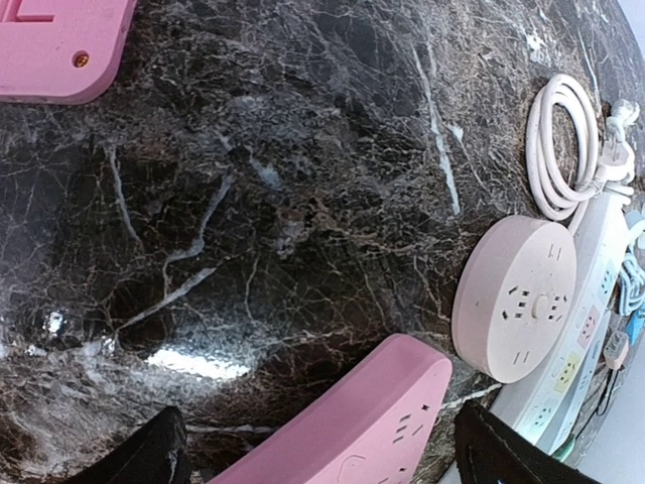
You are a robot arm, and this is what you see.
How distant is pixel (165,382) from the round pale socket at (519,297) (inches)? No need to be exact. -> 7 inches.
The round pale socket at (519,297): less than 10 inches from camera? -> Yes.
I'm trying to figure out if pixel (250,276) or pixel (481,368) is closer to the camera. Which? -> Pixel (250,276).
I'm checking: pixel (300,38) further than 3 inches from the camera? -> Yes.
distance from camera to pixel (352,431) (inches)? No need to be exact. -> 5 inches.
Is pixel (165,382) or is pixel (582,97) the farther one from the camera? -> Pixel (582,97).
